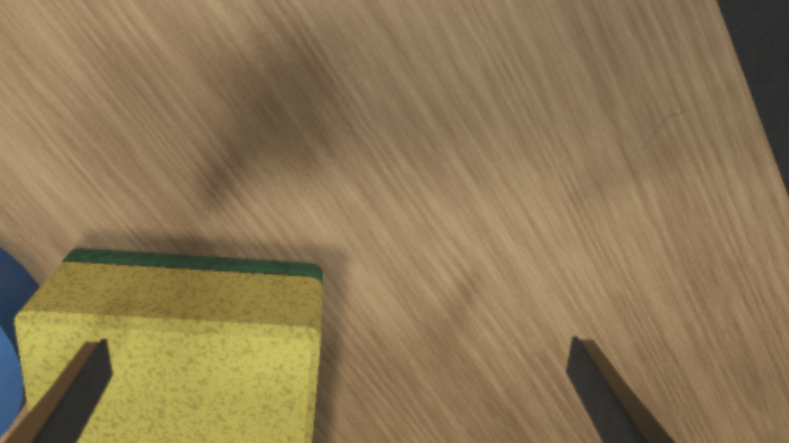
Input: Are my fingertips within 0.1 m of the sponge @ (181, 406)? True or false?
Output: True.
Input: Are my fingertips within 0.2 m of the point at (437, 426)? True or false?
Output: True.
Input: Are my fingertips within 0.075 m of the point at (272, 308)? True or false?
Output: True.
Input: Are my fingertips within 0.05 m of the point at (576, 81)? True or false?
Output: False.
